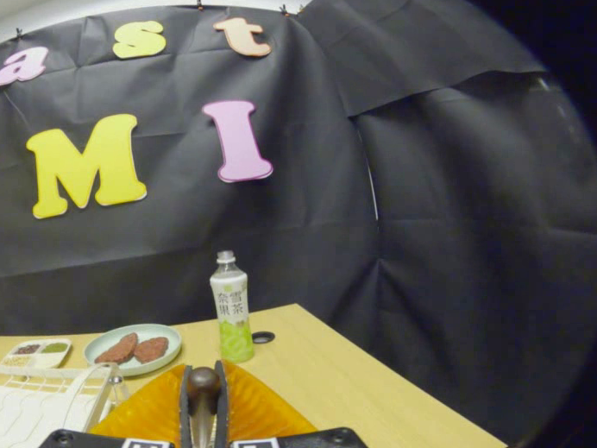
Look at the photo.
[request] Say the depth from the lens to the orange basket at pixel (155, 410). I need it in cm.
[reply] 7.1 cm.
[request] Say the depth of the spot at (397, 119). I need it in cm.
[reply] 77.2 cm.
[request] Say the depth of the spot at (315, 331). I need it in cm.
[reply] 54.3 cm.
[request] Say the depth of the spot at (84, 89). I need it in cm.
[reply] 58.0 cm.
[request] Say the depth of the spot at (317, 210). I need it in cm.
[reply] 88.3 cm.
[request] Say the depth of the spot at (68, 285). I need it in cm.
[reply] 53.7 cm.
